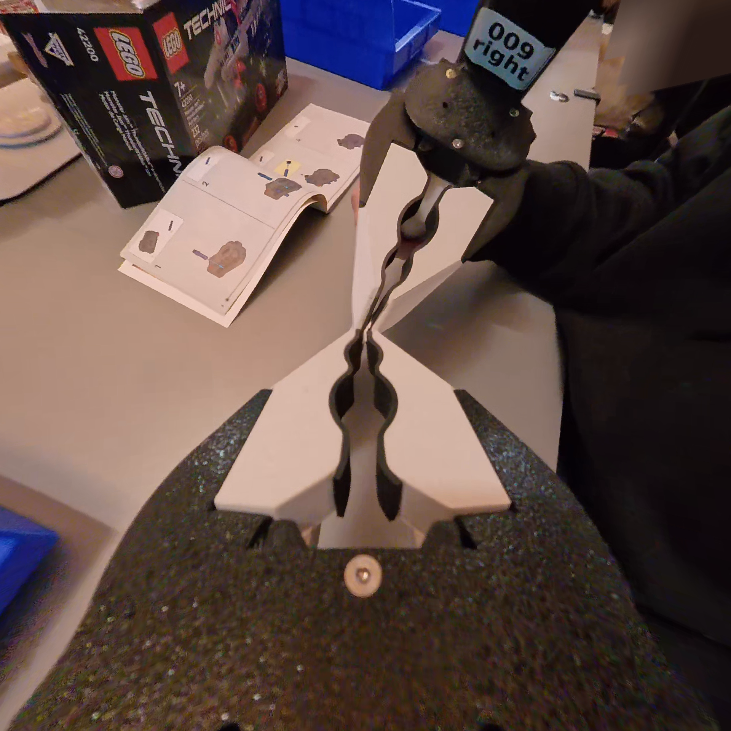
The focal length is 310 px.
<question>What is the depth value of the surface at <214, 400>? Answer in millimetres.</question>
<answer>Maybe 246 mm.</answer>
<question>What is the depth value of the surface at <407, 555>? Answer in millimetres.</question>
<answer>Maybe 53 mm.</answer>
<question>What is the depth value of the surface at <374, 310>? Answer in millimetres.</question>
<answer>Maybe 153 mm.</answer>
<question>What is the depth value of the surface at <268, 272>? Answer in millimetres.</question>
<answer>Maybe 308 mm.</answer>
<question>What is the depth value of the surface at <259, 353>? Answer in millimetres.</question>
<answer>Maybe 268 mm.</answer>
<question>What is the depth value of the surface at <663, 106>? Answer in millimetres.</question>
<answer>Maybe 817 mm.</answer>
